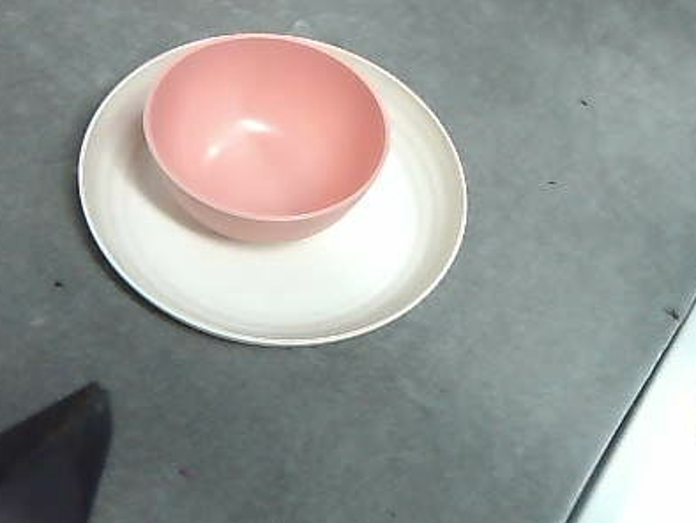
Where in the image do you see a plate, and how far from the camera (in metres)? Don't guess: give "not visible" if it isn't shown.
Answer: column 276, row 290, 0.405 m
